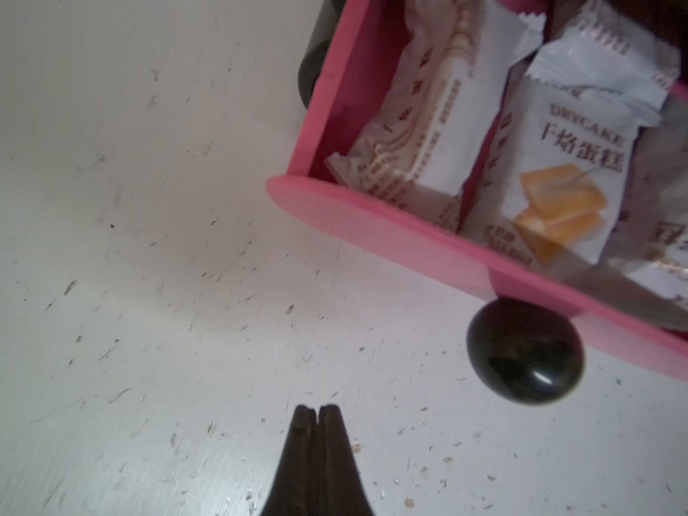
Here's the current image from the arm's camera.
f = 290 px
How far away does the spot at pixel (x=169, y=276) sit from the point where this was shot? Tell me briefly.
Maybe 14cm.
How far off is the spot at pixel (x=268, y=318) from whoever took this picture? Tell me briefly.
Maybe 16cm.
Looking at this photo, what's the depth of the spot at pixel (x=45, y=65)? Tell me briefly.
About 13cm.
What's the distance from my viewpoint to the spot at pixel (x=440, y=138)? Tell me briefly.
It's 8cm away.
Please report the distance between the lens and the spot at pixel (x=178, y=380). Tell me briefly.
Maybe 14cm.
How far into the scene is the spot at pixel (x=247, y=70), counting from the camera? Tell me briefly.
Around 16cm.
